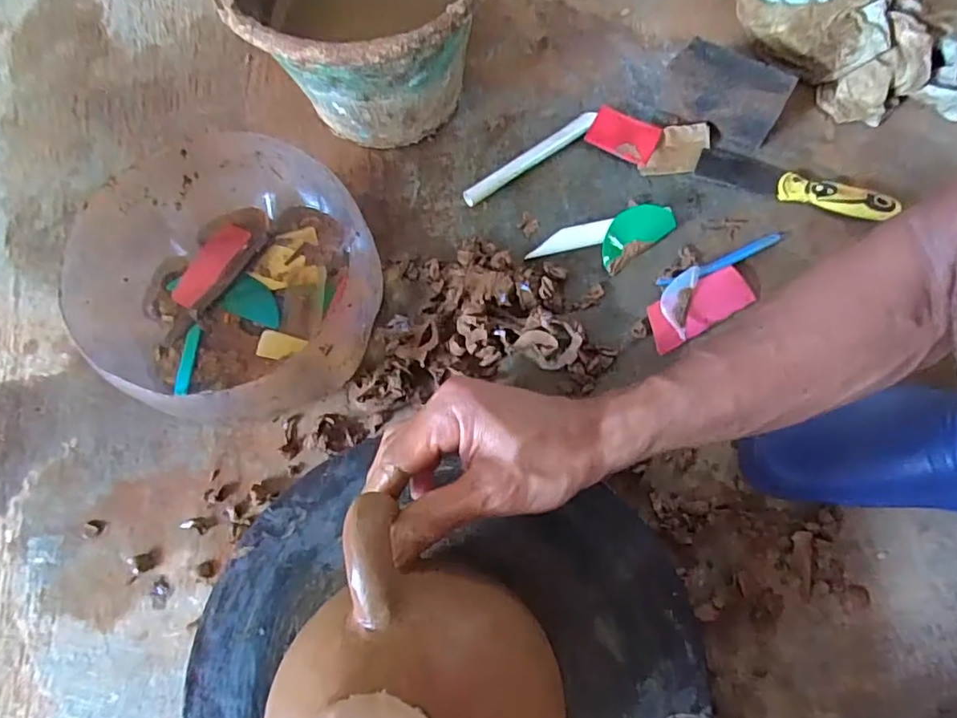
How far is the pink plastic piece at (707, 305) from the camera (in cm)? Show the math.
Opposite edges: (652, 333), (746, 279)
True size ≈ 10.5 cm
Apparent size = √((746 − 652)² + (333 − 279)²) = 108 px
Focal length ≈ 570 px
Distance = focal length × true size ÷ apparent size = 570 × 10.5 ÷ 108 = 55.4 cm
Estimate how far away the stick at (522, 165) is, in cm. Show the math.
Opposite edges: (463, 203), (596, 116)
True size ≈ 16.7 cm
Apparent size = √((596 − 463)² + (203 − 116)²) = 159 px
Distance = focal length × true size ÷ apparent size = 570 × 16.7 ÷ 159 = 59.9 cm
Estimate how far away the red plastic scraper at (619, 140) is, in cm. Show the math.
Opposite edges: (593, 121), (655, 149)
True size ≈ 7.5 cm
Apparent size = √((655 − 593)² + (149 − 121)²) = 68 px
Distance = focal length × true size ÷ apparent size = 570 × 7.5 ÷ 68 = 62.9 cm
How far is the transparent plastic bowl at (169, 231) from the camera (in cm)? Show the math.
Opposite edges: (59, 278), (383, 278)
True size ≈ 29.7 cm
Apparent size = 383 − 59 = 324 px
Distance = focal length × true size ÷ apparent size = 570 × 29.7 ÷ 324 = 52.2 cm
